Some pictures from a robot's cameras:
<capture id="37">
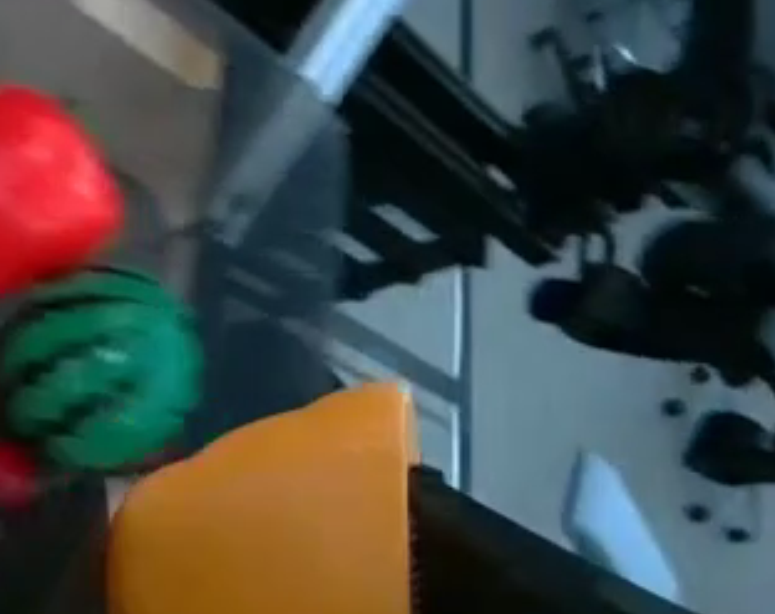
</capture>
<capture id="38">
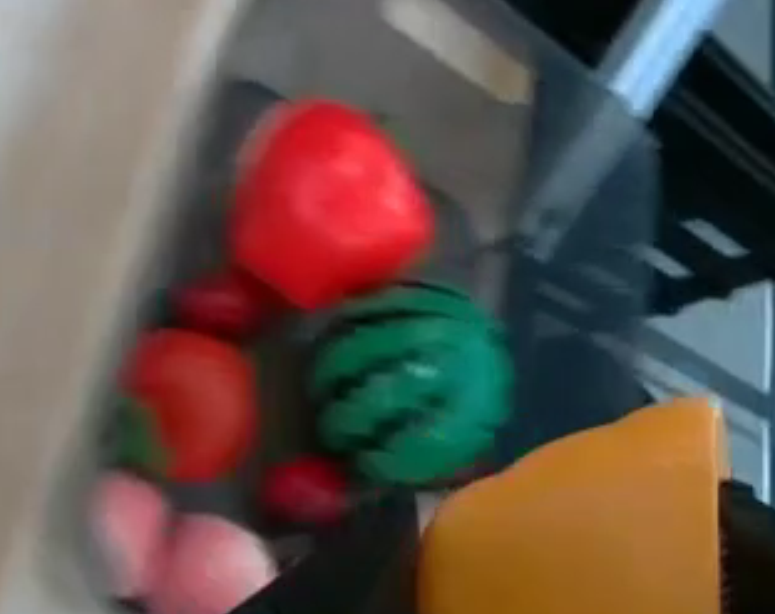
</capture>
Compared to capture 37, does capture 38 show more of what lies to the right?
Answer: no
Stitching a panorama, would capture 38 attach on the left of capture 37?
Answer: yes
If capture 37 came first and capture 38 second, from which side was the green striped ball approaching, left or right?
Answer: left
